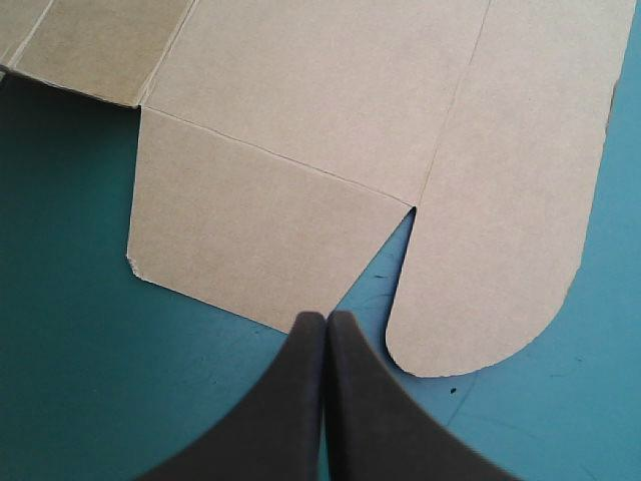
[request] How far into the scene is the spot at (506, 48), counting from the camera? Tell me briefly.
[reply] Looking through the camera, the spot at (506, 48) is about 26.7 centimeters away.
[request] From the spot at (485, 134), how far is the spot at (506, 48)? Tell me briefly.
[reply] The Euclidean distance from the spot at (485, 134) to the spot at (506, 48) measures 5.2 centimeters.
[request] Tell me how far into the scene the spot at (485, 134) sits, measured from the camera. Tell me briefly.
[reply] The distance from the camera to the spot at (485, 134) is 25.5 centimeters.
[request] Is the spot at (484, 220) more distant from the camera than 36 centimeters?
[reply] no
